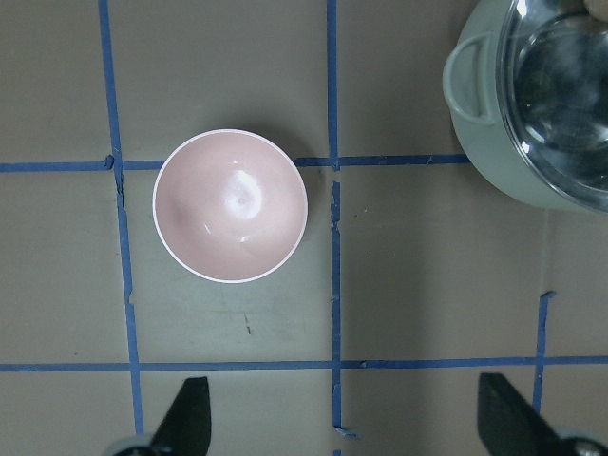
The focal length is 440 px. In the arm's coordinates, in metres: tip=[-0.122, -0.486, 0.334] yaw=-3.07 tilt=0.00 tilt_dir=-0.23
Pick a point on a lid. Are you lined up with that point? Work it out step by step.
Lid: at (552, 76)
Where the gripper would land: (320, 246)
Offset right in the picture ≈ 0.227 m
Offset up in the picture ≈ 0.169 m
Picture right, in the arm's axes = (cos(yaw), sin(yaw)) = (cos(-3.07), sin(-3.07)) = (-0.997, -0.072)
Picture up, in the arm's axes = (-sin(yaw), cos(yaw)) = (0.072, -0.997)
Move = offset right · picture right + offset up · picture up = 0.227 · (-0.997, -0.072) + 0.169 · (0.072, -0.997) = (-0.214, -0.185) m
Target = tip + move = (-0.122, -0.486) + (-0.214, -0.185) = (-0.336, -0.671) m
Length of the move = √((-0.214)² + (-0.185)²) = 0.283 m
Lined up (within 0.02 m)? 0.283 ≥ 0.02, so no
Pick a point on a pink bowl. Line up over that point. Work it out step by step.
Pink bowl: at (231, 204)
Where the gripper would land: (320, 246)
Offset right in the picture ≈ -0.097 m
Offset up in the picture ≈ 0.050 m
Picture right, in the arm's axes = (cos(yaw), sin(yaw)) = (cos(-3.07), sin(-3.07)) = (-0.997, -0.072)
Picture up, in the arm's axes = (-sin(yaw), cos(yaw)) = (0.072, -0.997)
Move = offset right · picture right + offset up · picture up = -0.097 · (-0.997, -0.072) + 0.050 · (0.072, -0.997) = (0.100, -0.043) m
Target = tip + move = (-0.122, -0.486) + (0.100, -0.043) = (-0.022, -0.529) m
Length of the move = √(0.100² + (-0.043)²) = 0.109 m
Already lined up (within 0.02 m)? 0.109 ≥ 0.02, so no
